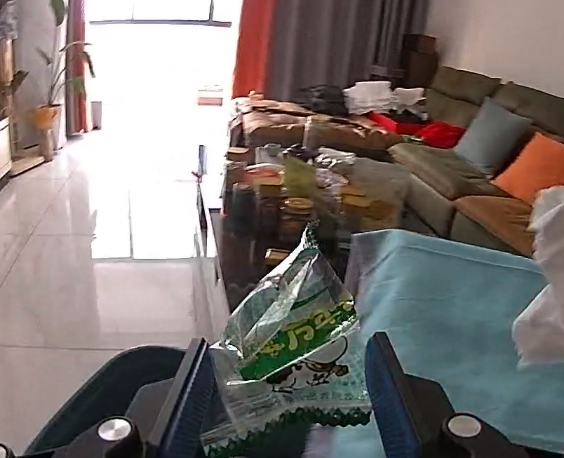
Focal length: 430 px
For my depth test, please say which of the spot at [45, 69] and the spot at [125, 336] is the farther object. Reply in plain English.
the spot at [45, 69]
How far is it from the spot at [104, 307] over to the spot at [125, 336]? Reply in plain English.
0.19 meters
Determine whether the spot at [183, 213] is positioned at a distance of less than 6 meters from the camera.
yes
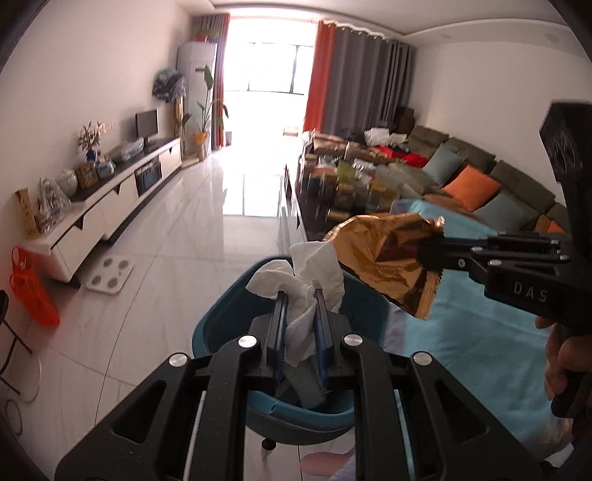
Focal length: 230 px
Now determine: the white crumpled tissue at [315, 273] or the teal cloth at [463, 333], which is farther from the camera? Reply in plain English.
The more distant is the teal cloth.
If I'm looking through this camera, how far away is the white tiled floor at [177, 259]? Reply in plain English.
About 1.22 meters.
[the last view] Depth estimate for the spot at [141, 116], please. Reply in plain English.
The spot at [141, 116] sits about 1.64 meters away.
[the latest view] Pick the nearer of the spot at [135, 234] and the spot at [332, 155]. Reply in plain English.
I'd say the spot at [135, 234].
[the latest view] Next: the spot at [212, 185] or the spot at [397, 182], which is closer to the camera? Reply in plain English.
Closer: the spot at [397, 182]
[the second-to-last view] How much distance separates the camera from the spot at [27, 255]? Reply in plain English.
The spot at [27, 255] sits about 1.68 meters away.
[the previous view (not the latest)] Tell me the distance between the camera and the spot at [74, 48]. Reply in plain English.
2.93 meters or so.
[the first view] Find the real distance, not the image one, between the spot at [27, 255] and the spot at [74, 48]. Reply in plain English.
Estimated: 2.06 meters.
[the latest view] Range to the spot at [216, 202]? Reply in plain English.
Depth: 1.89 meters.
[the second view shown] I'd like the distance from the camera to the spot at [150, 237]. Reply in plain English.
Looks like 1.35 meters.
